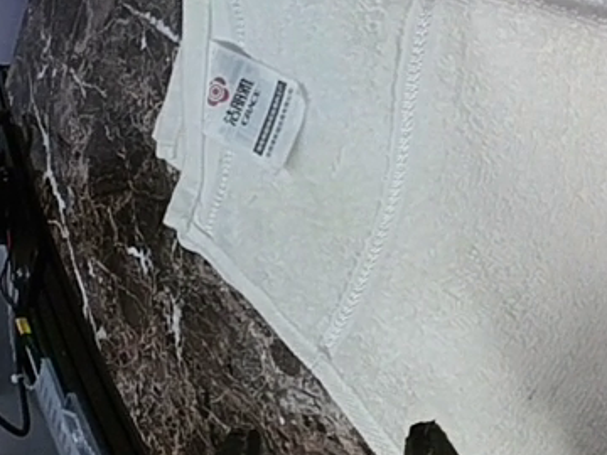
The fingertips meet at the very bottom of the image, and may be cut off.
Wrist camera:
how far left-right is the white towel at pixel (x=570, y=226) relative to the hand
I need it in centimeters. No need to be exact. Write numbers in words.

five centimetres to the right

my fingertips and the label at pixel (x=255, y=108), less than 20 centimetres apart? (Y/N)

Y

Report the distance the white towel lies ahead of the fingertips along the gripper's heading. I need it in centimeters. No need to be exact. Write numbers in words.

four centimetres

